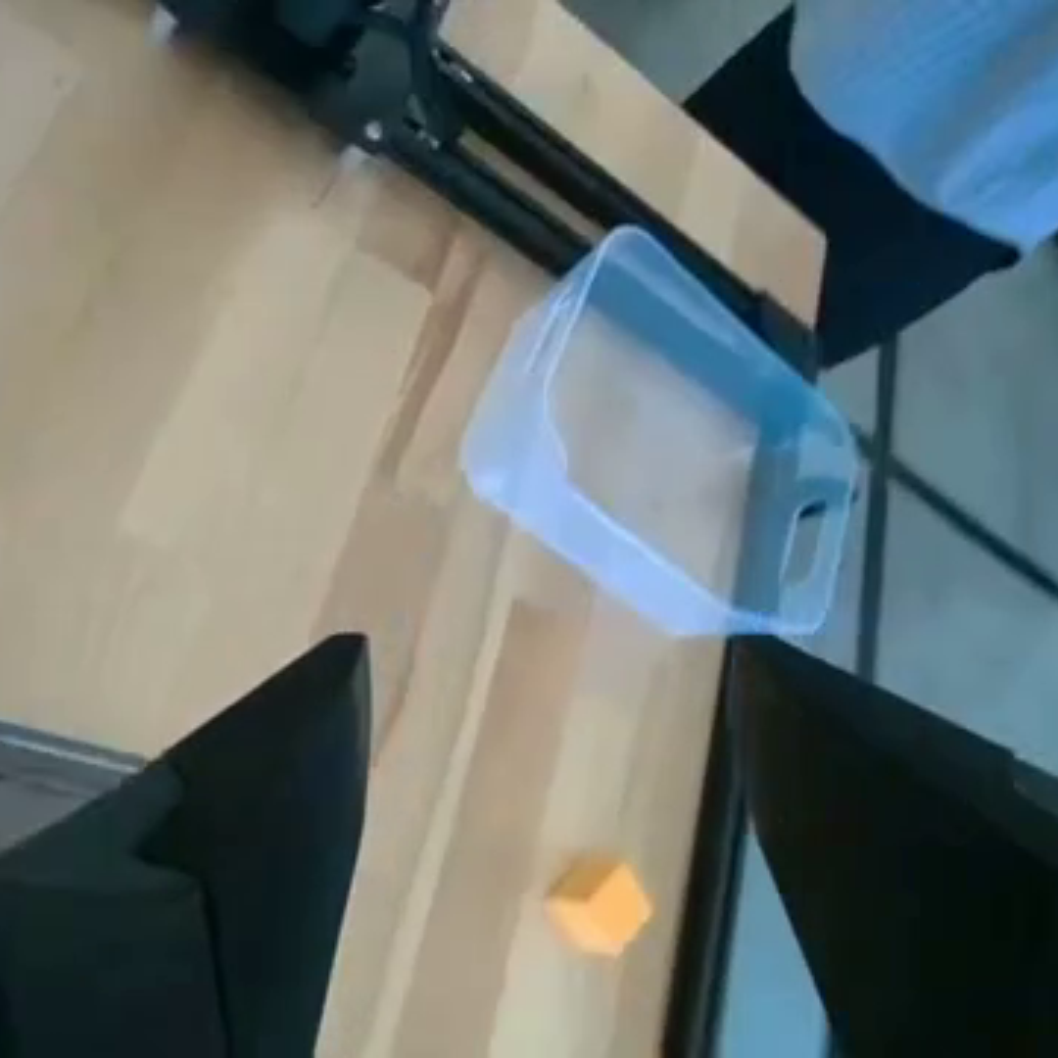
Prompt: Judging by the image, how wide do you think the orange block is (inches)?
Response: 1.6 inches

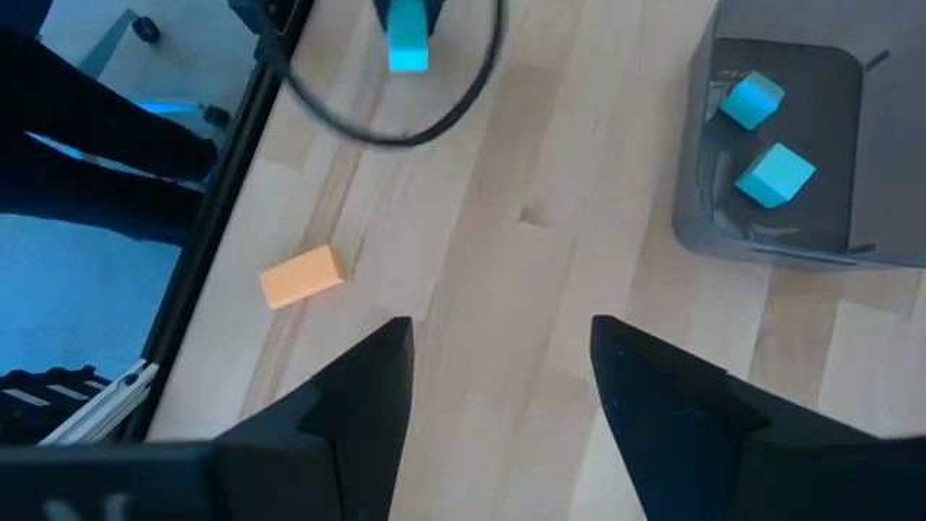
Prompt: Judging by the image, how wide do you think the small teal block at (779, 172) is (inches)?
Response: 1.4 inches

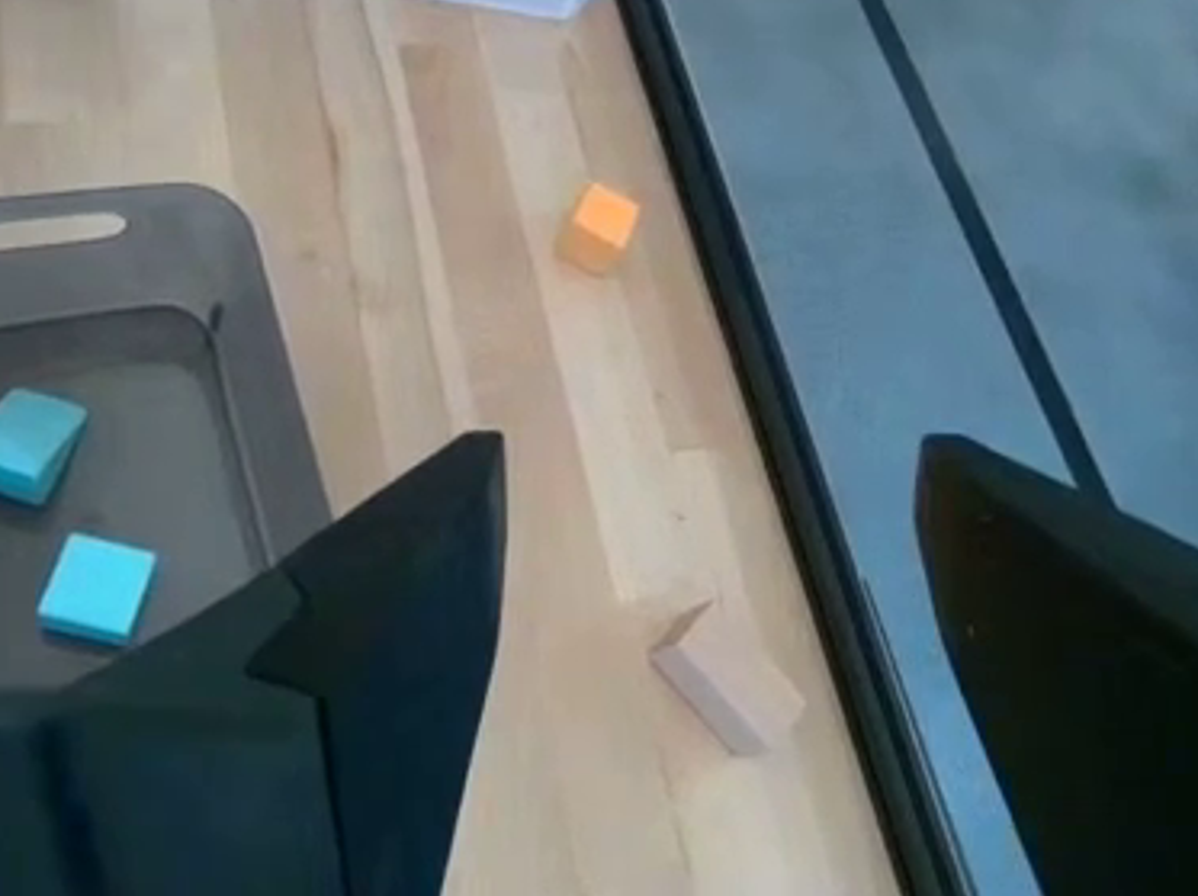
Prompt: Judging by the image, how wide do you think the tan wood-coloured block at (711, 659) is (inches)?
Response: 1.5 inches

